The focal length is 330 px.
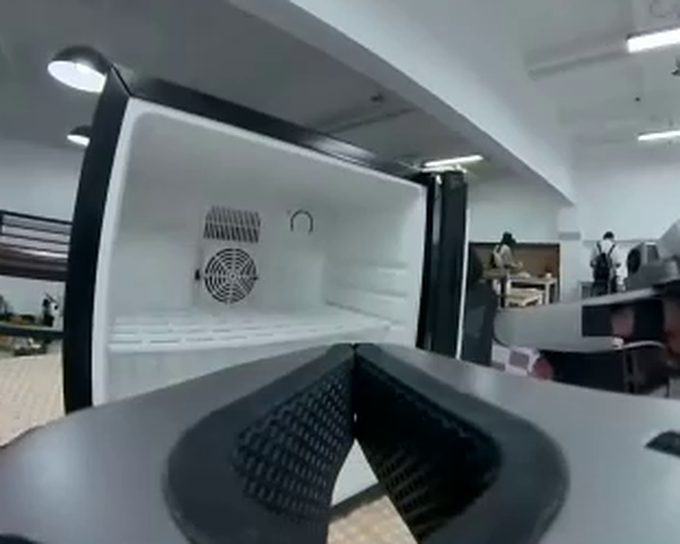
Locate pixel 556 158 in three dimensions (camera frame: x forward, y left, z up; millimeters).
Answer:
(3898, -3047, 1458)

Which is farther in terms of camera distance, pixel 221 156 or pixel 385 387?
pixel 221 156

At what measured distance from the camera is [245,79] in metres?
3.398

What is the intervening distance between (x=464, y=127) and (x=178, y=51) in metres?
3.049

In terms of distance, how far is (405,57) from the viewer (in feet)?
5.284

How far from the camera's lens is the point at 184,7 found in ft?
7.065

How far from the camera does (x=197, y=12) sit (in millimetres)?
2211

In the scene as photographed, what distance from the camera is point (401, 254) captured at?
47.0cm

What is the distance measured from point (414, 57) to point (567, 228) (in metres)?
4.975

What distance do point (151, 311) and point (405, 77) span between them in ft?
5.966

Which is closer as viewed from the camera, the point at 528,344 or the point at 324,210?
the point at 528,344

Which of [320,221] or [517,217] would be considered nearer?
[320,221]

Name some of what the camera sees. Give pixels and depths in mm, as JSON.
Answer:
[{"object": "fan", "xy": [232, 274], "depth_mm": 485}]

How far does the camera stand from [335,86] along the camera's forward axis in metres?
3.413

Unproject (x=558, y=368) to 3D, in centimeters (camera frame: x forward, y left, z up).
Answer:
(18.8, -13.4, -6.6)

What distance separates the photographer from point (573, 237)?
505.6 centimetres

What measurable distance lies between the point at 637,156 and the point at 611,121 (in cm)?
102.3

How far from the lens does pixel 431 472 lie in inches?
3.28
